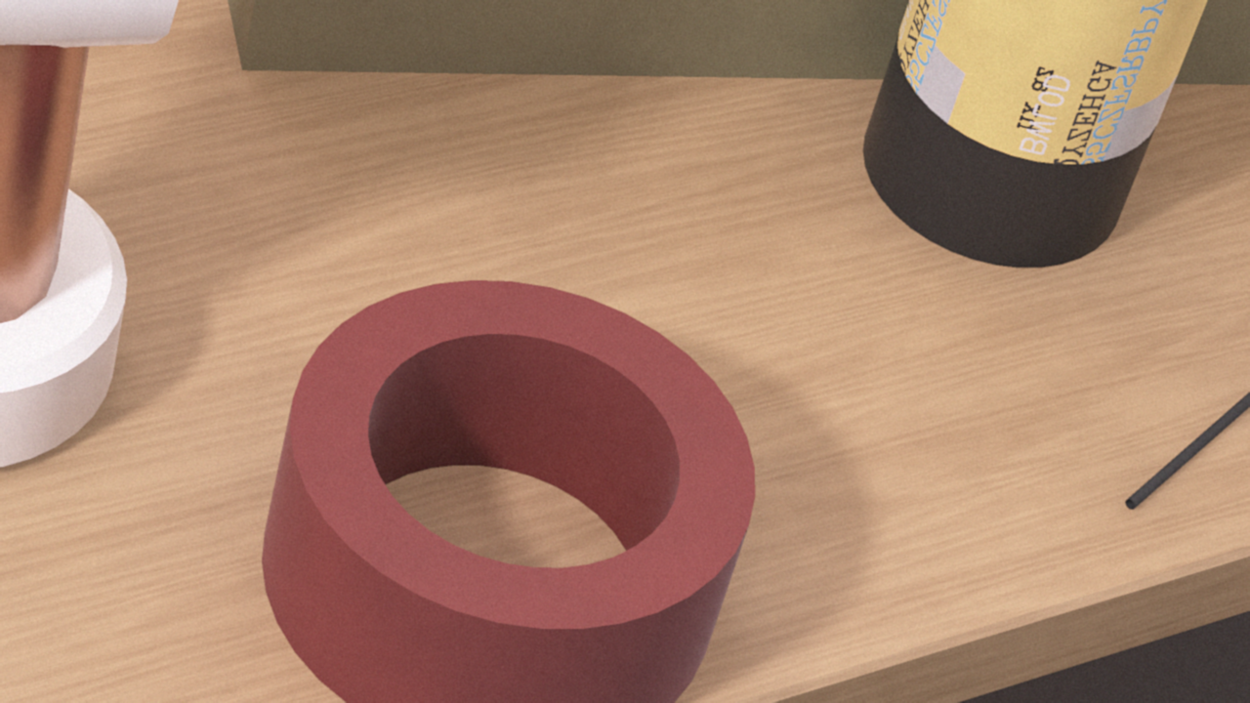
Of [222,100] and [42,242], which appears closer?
[42,242]

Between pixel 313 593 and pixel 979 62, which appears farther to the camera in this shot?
pixel 979 62

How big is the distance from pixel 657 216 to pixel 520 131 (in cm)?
4.7

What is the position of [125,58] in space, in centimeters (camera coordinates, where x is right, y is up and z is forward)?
(-13.7, 8.1, 109.1)

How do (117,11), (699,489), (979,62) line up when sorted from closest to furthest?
(117,11), (699,489), (979,62)

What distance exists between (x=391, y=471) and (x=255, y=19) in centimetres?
15.5

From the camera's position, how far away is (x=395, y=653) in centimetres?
92.8

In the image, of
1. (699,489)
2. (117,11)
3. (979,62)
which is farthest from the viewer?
(979,62)

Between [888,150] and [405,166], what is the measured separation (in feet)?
0.443

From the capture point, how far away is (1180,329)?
110.2 centimetres

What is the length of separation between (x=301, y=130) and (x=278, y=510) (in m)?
0.166

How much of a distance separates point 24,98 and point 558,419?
0.166 metres

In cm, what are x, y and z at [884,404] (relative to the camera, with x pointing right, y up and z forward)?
(6.9, -1.4, 105.7)

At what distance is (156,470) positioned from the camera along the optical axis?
0.987m

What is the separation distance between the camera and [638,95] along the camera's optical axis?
1125 millimetres

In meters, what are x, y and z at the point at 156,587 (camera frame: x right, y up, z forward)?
(-0.113, -0.057, 0.961)

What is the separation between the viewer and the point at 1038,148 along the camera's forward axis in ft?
3.524

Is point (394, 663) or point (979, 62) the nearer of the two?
point (394, 663)

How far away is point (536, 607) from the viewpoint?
91.6cm

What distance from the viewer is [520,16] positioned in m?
1.104

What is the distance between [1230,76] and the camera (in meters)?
1.181

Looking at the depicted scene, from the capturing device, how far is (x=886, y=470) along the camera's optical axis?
1.040m

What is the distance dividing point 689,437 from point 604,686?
6.8 cm
